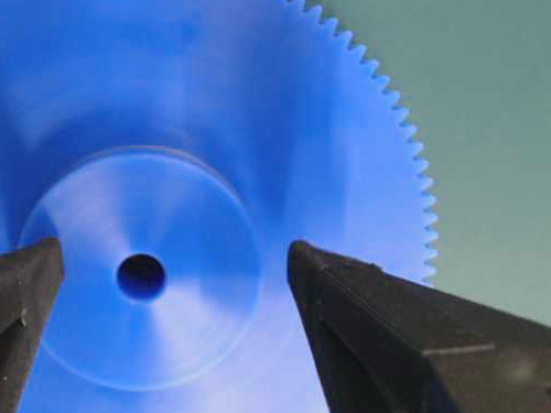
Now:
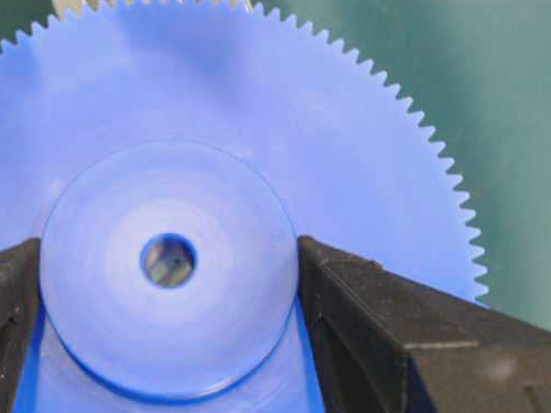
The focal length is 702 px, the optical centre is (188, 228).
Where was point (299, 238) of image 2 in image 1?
moved
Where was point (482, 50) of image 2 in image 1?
out of view
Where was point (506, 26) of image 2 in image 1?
out of view
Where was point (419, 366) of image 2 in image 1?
on the gripper
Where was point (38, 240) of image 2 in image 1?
moved
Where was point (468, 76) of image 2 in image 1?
out of view
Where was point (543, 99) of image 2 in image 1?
out of view
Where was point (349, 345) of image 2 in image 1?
on the gripper
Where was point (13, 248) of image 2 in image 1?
moved
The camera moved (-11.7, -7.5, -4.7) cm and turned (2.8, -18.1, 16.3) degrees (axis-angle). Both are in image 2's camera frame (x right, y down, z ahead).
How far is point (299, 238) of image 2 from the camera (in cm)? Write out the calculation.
Match in image 1: it moved, so can't triangulate
Estimated depth ≈ 15.8 cm
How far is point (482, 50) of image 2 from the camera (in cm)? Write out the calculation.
Match in image 1: out of view, so can't triangulate
Estimated depth ≈ 22.0 cm
